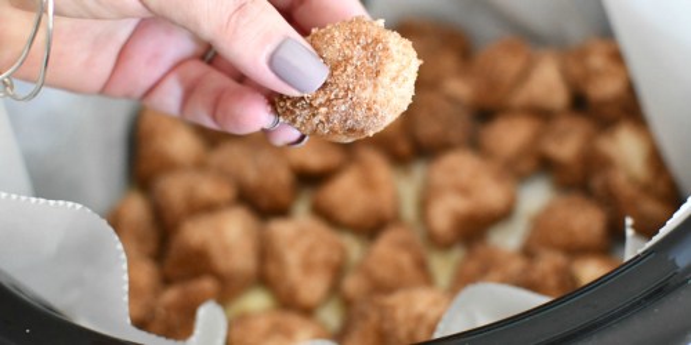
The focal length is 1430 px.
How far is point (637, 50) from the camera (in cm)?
43.0
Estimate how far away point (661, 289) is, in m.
0.325
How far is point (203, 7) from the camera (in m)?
0.348
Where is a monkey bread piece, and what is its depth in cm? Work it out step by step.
Location: (355, 82)
Edge pixels: (304, 133), (400, 36)
Size in the image = √((400 - 304)² + (133 - 36)²) = 136 px
Real size ≈ 3.4 cm
Depth = focal length · real size / size in the image = 1430 · 3.4 / 136 = 35.8 cm
